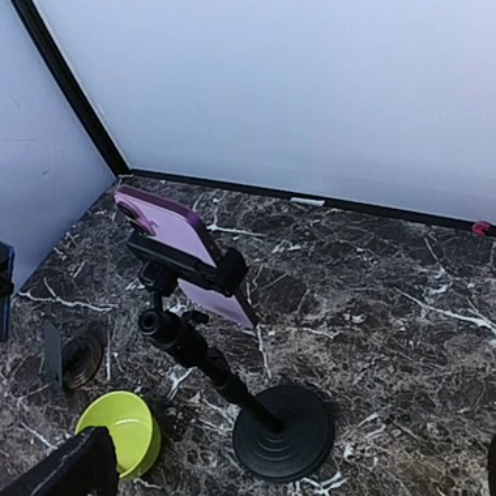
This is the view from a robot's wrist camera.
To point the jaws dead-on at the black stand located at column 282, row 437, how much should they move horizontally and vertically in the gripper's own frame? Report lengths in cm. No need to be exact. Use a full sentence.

It's 2 cm to the left and 29 cm down in the gripper's frame.

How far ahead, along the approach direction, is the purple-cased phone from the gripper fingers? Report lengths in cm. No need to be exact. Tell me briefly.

17 cm along the approach axis.

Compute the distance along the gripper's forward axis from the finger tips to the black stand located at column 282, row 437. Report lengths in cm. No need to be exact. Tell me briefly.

23 cm in the pointing direction.

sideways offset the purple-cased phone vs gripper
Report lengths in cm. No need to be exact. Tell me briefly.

My estimate is 8 cm to the left.

